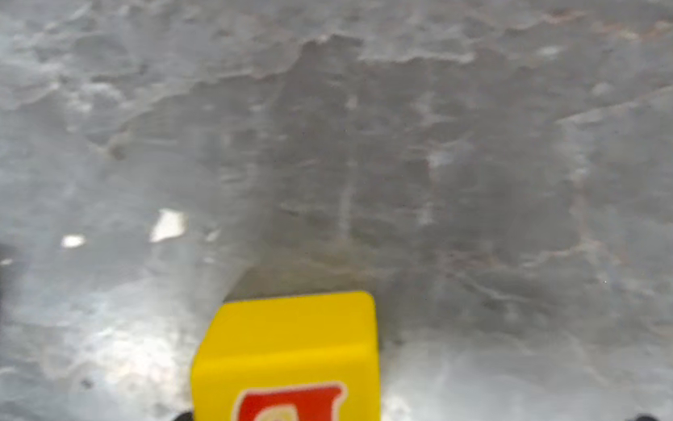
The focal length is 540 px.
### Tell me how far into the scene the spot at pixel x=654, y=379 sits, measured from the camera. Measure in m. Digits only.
0.111

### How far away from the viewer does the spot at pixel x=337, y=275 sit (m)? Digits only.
0.106

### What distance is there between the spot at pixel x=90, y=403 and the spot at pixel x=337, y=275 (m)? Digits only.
0.051

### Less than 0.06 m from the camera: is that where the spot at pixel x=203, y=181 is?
No

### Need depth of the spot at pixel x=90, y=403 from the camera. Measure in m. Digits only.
0.116

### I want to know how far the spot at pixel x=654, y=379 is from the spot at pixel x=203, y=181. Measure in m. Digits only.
0.099

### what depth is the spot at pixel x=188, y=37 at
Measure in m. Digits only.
0.094

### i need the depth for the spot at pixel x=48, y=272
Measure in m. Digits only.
0.108

